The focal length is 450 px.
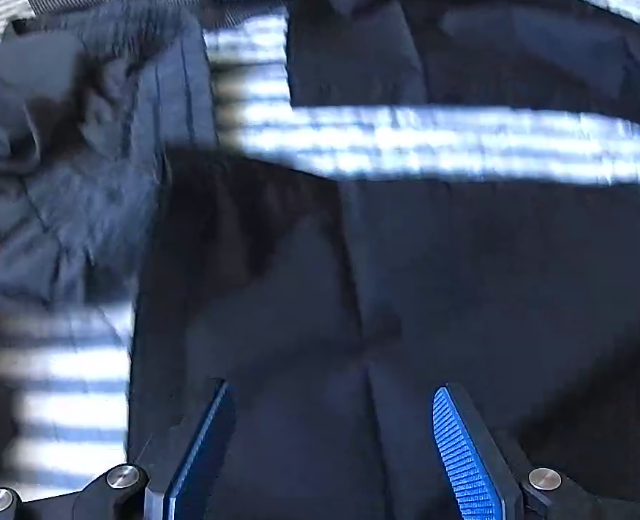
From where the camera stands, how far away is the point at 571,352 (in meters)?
0.186

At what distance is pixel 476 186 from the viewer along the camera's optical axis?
23.4cm

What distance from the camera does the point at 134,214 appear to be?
0.183 meters

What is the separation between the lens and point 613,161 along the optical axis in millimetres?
258

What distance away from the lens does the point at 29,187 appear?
0.193 metres

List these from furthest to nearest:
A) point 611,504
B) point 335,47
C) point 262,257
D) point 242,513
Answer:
point 335,47 → point 262,257 → point 242,513 → point 611,504

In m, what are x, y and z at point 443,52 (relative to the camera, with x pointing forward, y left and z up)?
(0.294, -0.088, 0.150)

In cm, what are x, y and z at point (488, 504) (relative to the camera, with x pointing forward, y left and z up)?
(6.9, -3.0, -4.4)

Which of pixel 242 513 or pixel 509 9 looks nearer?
pixel 242 513

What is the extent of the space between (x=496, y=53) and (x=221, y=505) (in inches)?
13.32

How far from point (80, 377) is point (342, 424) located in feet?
0.381

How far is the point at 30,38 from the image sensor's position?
230 mm

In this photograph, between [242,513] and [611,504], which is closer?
[611,504]

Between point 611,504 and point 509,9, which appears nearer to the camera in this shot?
point 611,504

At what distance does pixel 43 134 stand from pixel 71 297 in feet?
0.307

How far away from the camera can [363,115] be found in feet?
0.854

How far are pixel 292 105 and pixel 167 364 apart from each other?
168mm

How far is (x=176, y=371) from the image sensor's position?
17.6 centimetres

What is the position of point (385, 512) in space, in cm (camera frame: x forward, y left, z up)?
(15.6, -2.5, -9.8)

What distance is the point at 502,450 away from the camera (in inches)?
3.16

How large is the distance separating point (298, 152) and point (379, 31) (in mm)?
133

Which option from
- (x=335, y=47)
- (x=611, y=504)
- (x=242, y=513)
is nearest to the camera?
(x=611, y=504)

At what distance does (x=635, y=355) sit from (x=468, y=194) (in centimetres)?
12.4
